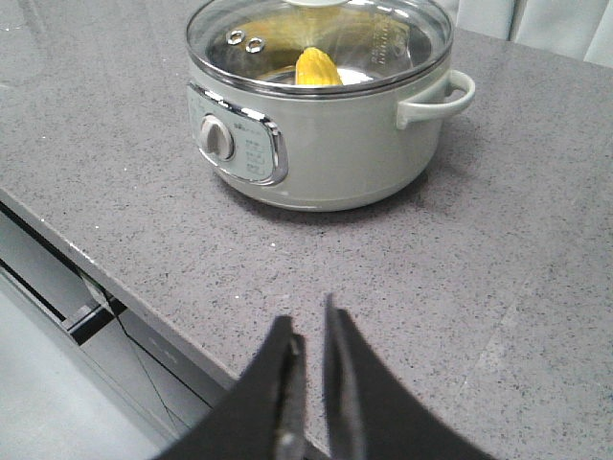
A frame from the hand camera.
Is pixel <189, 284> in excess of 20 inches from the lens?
nope
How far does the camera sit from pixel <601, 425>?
roughly 12.1 inches
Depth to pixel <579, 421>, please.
roughly 12.2 inches
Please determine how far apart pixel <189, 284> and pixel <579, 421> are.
roughly 11.8 inches
